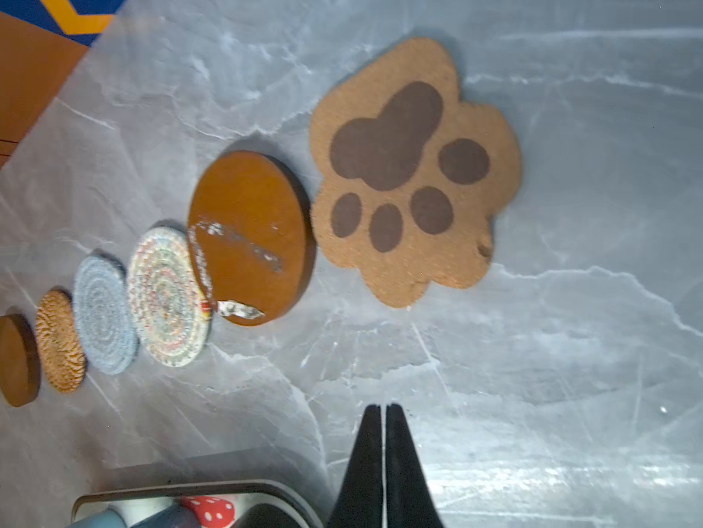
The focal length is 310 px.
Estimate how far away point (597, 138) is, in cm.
13.0
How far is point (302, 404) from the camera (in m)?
0.206
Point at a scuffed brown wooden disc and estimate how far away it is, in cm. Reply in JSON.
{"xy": [251, 239], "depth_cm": 20.0}
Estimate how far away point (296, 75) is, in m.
0.192
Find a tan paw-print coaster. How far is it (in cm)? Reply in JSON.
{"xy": [415, 155], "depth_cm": 15.6}
